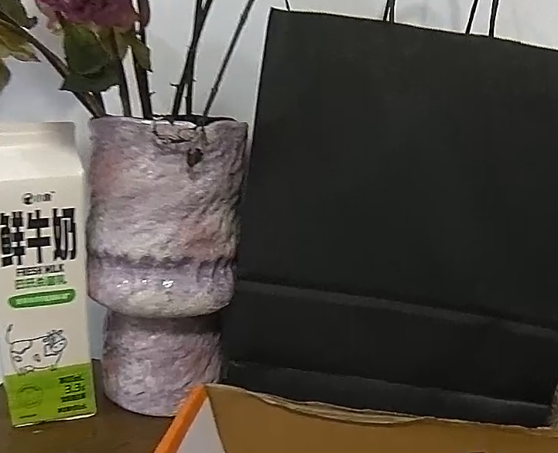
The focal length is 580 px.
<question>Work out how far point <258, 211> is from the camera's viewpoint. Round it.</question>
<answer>Point <258, 211> sits about 0.42 m away.</answer>
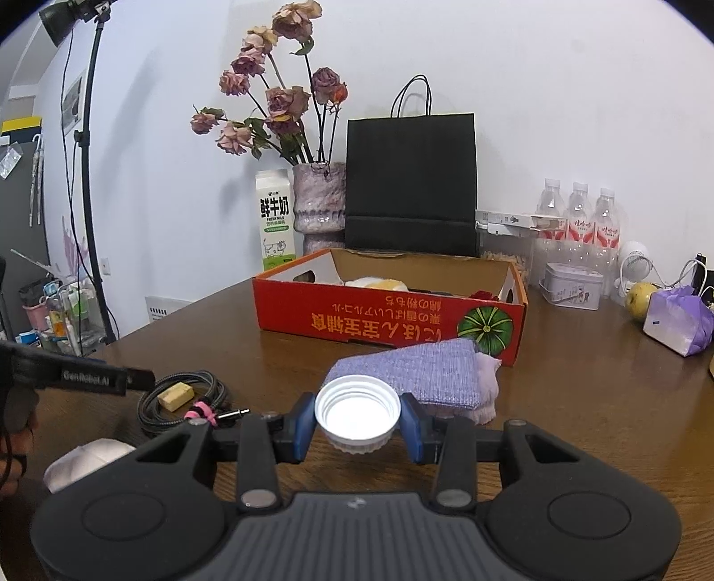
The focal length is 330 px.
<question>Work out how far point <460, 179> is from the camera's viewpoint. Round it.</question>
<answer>Point <460, 179> sits about 0.53 m away.</answer>
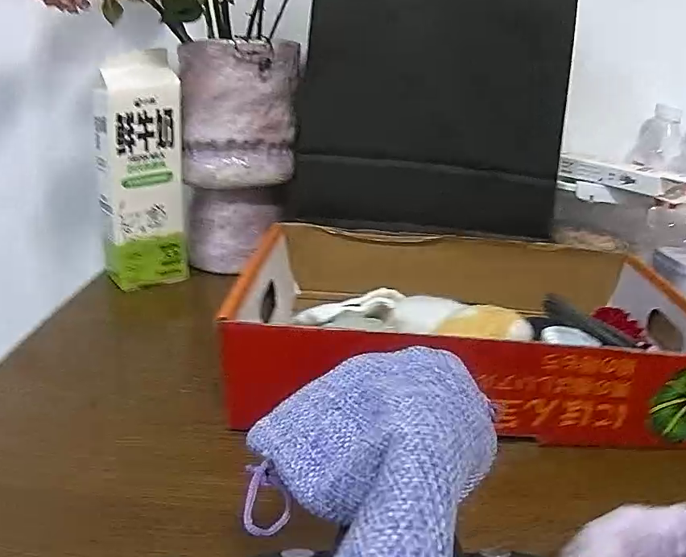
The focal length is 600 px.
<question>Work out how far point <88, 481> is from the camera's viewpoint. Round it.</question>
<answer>Point <88, 481> sits about 0.30 m away.</answer>
